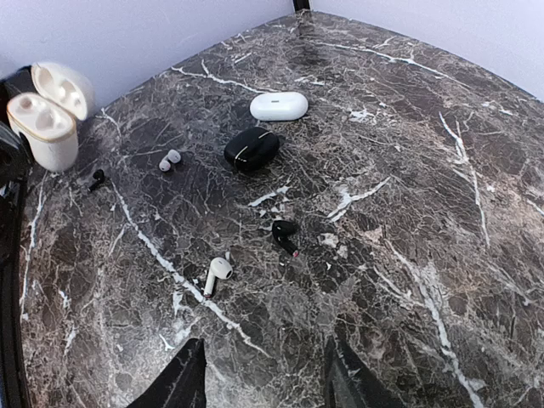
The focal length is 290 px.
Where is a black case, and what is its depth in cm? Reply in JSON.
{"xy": [256, 146], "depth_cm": 27.4}
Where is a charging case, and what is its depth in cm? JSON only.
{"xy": [44, 116], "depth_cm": 11.0}
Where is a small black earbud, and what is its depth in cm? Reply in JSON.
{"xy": [99, 176], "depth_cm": 34.0}
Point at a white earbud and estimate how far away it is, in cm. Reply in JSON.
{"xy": [219, 268], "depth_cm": 21.6}
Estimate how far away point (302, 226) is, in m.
0.235
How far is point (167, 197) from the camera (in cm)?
29.3
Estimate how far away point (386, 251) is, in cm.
20.5
